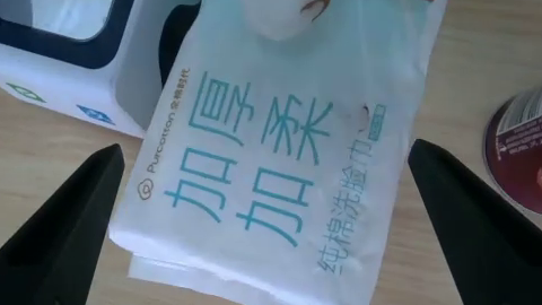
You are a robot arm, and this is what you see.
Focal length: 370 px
[INFO] the point at (497, 155) z-depth: 19.2 centimeters.
[INFO] camera range to the point at (297, 130): 14.7 centimeters.
[INFO] less depth (the point at (536, 19) vs the point at (258, 173)): The point at (258, 173).
[INFO] the point at (474, 18) distance from lens: 22.9 centimeters.
[INFO] camera depth of the point at (262, 132): 14.7 centimeters.
[INFO] measured depth of the point at (333, 3): 16.1 centimeters.
[INFO] Euclidean distance the point at (258, 173) to the point at (474, 18): 17.3 centimeters.
[INFO] the point at (497, 155) distance from the point at (333, 3): 11.1 centimeters.
